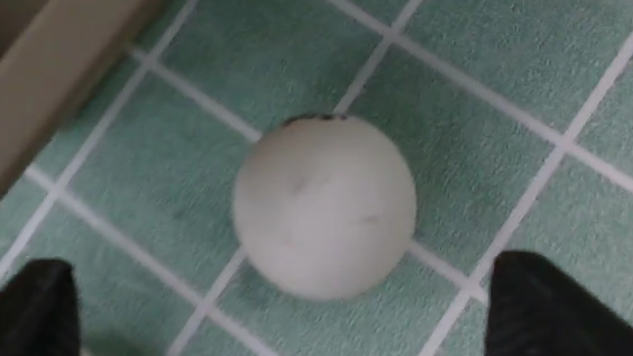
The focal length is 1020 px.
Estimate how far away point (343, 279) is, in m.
0.21
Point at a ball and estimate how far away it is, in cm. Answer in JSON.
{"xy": [326, 197], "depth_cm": 21.5}
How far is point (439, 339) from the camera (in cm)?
23.2
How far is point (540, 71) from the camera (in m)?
0.24
